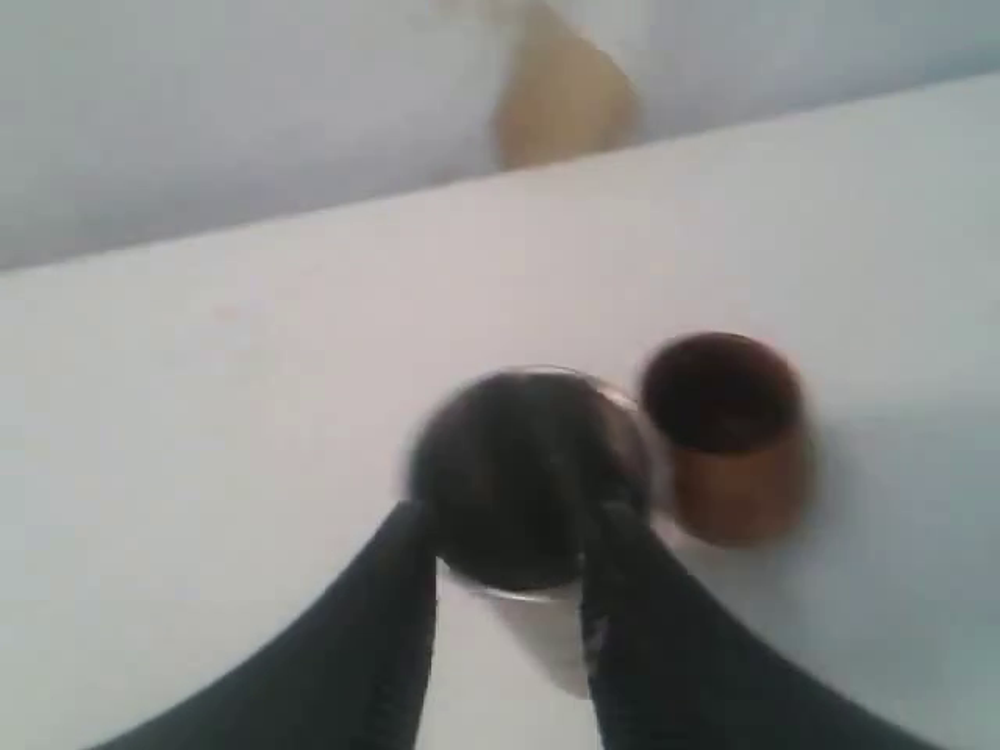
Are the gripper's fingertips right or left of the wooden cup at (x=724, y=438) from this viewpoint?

Left.

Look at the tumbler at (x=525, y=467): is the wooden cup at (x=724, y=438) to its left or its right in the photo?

Right.

